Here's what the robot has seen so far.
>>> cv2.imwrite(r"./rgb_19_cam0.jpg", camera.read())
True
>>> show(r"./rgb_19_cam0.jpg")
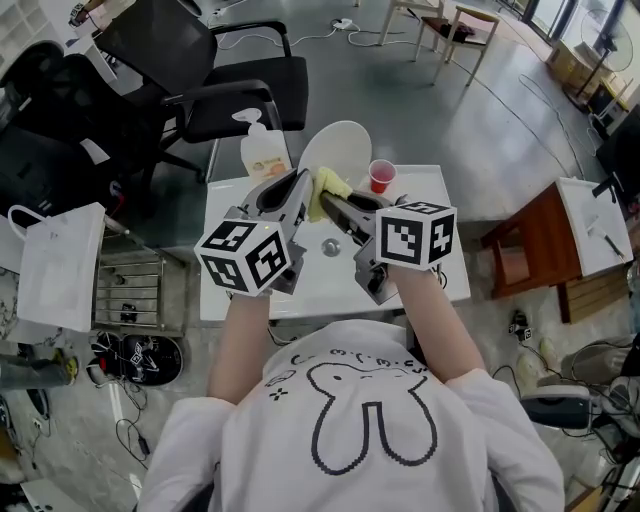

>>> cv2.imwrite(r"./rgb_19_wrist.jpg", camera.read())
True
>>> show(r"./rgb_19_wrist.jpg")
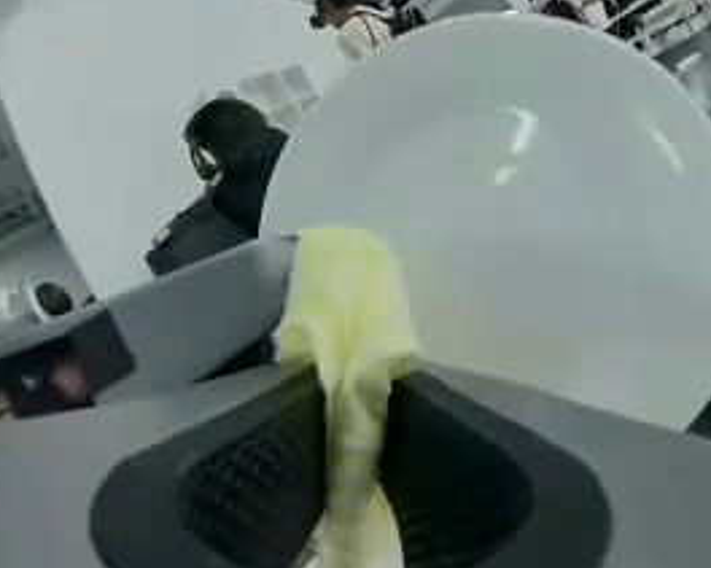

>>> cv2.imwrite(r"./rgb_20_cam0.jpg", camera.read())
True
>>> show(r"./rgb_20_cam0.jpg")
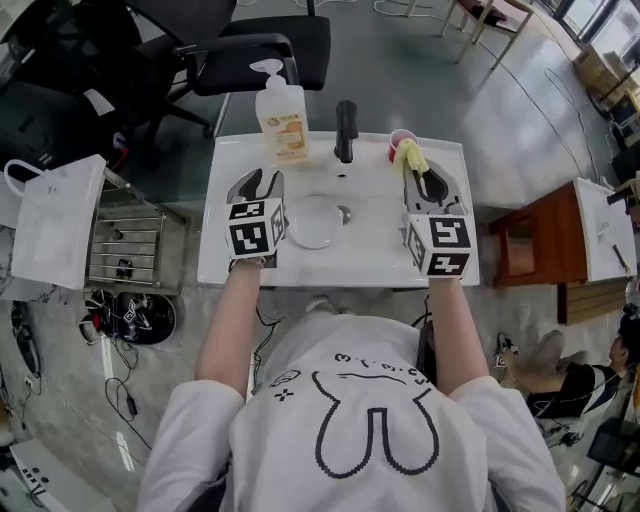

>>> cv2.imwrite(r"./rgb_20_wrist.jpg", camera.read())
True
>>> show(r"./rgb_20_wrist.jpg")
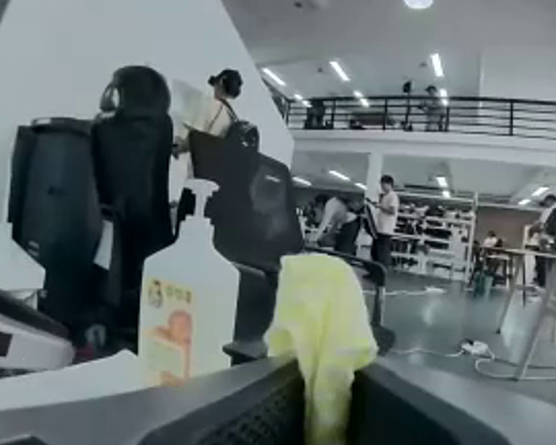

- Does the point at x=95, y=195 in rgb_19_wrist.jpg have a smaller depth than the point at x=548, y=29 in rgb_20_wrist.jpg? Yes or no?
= yes
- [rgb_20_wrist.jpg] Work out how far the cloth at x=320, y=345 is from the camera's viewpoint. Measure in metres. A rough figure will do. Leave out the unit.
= 0.1
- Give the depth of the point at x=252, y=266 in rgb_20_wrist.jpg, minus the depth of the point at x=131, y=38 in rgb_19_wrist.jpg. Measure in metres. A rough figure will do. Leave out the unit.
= -1.5
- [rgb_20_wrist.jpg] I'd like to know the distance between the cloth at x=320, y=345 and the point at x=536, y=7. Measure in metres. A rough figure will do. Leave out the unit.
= 6.9
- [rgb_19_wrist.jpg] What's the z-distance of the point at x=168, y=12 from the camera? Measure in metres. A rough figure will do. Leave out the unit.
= 2.4
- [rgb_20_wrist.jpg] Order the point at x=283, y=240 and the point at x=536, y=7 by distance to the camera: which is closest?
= point at x=283, y=240
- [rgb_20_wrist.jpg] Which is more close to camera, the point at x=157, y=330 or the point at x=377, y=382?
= point at x=377, y=382
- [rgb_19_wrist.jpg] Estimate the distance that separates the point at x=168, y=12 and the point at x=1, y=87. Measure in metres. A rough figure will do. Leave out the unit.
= 1.6
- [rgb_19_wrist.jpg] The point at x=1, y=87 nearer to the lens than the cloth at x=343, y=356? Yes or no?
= no
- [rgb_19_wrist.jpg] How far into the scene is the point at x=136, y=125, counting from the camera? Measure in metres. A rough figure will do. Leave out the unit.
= 1.9
